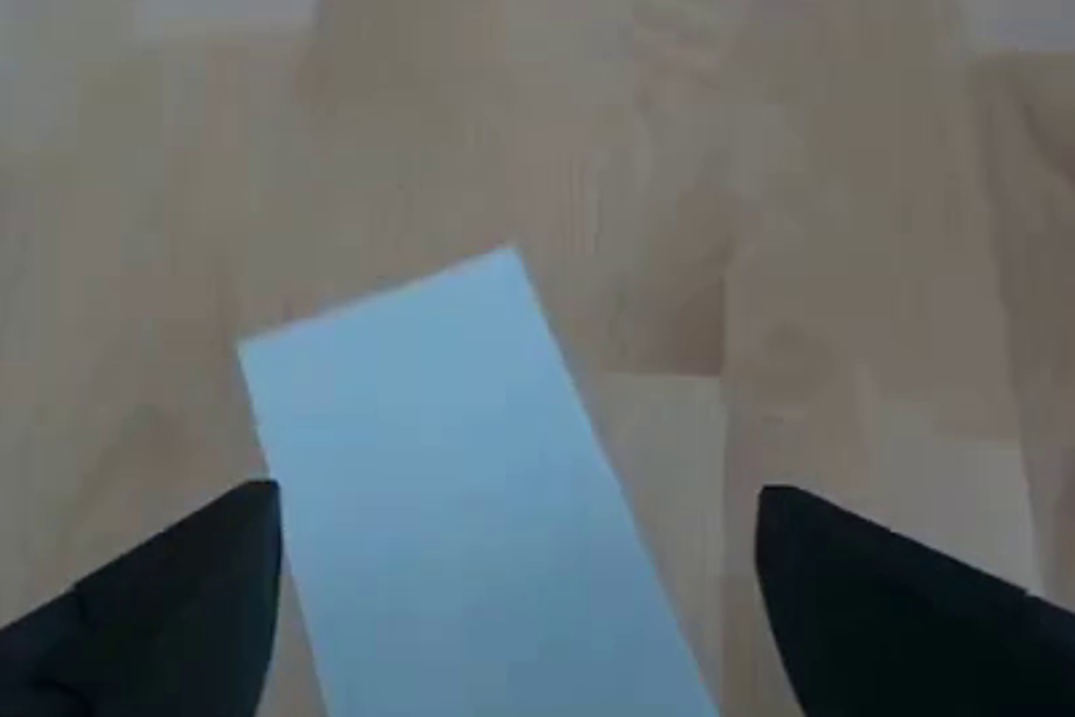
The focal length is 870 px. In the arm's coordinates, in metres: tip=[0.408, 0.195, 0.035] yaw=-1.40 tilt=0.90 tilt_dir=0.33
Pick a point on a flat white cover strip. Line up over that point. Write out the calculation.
Flat white cover strip: pixel (474, 563)
Spot straight below the gripper: (529, 583)
Gap right in the picture ≈ -0.009 m
Gap up in the picture ≈ 0.004 m
Picture right, in the arm's axes = (cos(yaw), sin(yaw)) = (cos(-1.40), sin(-1.40)) = (0.170, -0.985)
Picture up, in the arm's axes = (-sin(yaw), cos(yaw)) = (0.985, 0.170)
Move = gap right × picture right + gap up × picture up = -0.009 × (0.170, -0.985) + 0.004 × (0.985, 0.170) = (0.002, 0.010) m
New position = tip + move = (0.408, 0.195) + (0.002, 0.010) = (0.410, 0.205) m
Length of the move = √(0.002² + 0.010²) = 0.010 m
Lined up before moving (within 0.02 m)? 0.010 < 0.02, so yes
